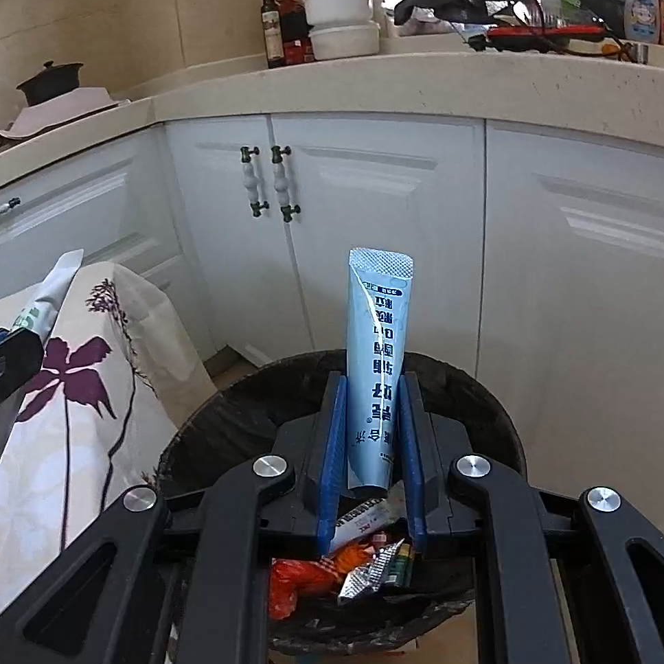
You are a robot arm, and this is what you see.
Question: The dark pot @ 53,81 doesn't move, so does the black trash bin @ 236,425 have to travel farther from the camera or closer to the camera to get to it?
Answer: farther

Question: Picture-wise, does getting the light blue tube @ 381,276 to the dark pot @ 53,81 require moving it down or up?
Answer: up

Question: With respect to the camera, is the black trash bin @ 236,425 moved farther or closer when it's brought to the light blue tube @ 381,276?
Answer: closer

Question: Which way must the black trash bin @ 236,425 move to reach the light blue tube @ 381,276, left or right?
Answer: right

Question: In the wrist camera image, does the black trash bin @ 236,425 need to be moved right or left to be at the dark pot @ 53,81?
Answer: left

